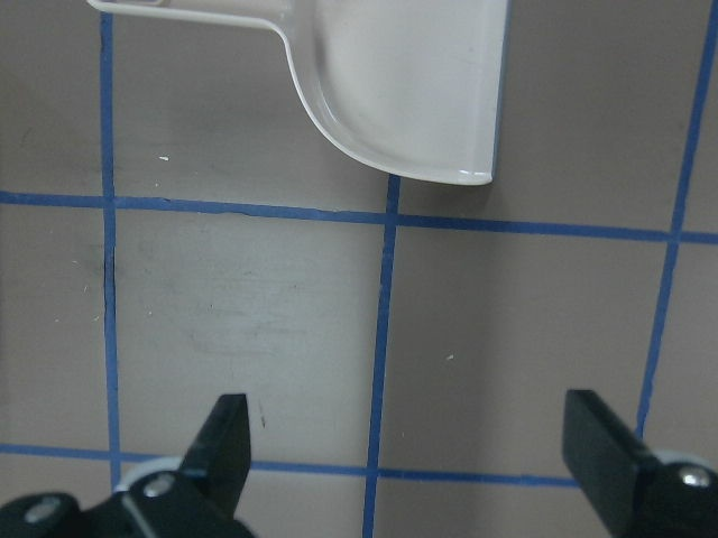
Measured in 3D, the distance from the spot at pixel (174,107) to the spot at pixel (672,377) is 486 millimetres.
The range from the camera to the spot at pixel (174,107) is 428 millimetres.
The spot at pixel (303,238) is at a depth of 446 millimetres.
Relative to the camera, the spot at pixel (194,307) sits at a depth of 458 millimetres.
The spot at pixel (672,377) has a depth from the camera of 462 millimetres.
